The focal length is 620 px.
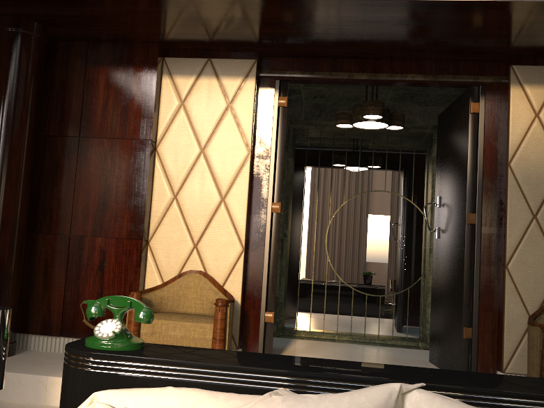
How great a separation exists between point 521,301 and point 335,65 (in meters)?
1.77

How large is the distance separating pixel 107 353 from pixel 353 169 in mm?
4352

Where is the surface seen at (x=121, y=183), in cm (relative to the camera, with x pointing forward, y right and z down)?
(371, -92, -13)

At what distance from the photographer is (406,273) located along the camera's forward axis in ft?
18.0

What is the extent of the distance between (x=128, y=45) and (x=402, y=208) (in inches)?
114

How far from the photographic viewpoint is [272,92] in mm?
3923

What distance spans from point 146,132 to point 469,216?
79.2 inches

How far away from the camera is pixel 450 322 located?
399cm

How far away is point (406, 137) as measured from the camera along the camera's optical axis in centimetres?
561

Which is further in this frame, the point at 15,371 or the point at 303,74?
the point at 303,74

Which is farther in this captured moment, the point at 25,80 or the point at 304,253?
the point at 304,253

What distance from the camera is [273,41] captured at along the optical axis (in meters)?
3.66

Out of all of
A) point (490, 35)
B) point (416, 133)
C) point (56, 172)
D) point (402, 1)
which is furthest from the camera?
point (416, 133)

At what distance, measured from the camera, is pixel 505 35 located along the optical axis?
339 centimetres

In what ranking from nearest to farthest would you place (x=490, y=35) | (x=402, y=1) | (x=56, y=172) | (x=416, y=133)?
1. (x=402, y=1)
2. (x=490, y=35)
3. (x=56, y=172)
4. (x=416, y=133)

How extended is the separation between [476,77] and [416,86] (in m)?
0.35

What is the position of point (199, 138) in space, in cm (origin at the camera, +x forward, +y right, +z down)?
(380, -45, -40)

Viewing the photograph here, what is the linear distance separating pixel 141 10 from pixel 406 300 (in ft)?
11.3

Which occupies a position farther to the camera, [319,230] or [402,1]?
[319,230]

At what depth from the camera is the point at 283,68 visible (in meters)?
3.93

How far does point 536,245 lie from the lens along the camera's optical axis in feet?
11.7

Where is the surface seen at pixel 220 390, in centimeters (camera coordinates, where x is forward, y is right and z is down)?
(144, -12, 44)

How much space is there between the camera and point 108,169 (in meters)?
3.73
